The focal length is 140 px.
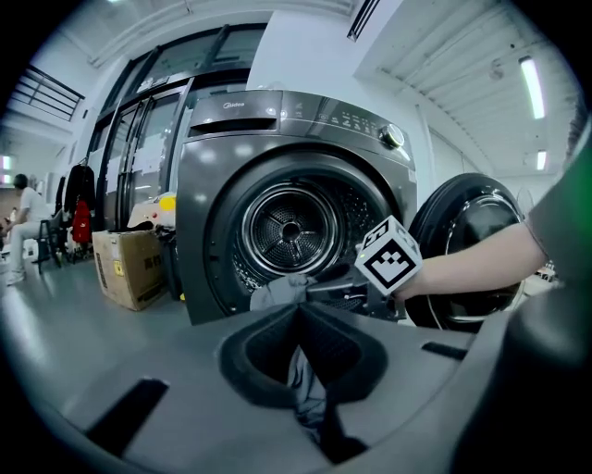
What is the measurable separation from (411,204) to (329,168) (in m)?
0.248

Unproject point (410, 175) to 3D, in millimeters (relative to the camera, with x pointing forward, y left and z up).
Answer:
(300, -312, 164)

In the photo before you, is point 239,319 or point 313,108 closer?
point 239,319

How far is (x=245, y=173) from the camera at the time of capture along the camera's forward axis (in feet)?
0.792

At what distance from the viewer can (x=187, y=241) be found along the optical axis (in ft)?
0.768

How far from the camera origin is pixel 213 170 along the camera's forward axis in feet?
0.735

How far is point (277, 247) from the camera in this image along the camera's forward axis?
2.463ft

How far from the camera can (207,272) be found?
252 millimetres

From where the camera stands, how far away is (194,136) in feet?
0.697

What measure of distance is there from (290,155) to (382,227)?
211 millimetres

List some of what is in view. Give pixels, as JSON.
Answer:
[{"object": "garment", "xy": [302, 375]}]

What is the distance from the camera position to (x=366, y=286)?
0.582ft

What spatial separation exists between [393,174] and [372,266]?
0.263 m

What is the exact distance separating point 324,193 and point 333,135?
1.580ft

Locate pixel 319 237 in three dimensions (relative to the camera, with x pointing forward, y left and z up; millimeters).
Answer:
(781, -135, -11)

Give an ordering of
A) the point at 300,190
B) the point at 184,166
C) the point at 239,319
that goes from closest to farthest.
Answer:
the point at 239,319 < the point at 184,166 < the point at 300,190

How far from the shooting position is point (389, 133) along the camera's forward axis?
257mm

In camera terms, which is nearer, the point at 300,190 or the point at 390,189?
the point at 390,189
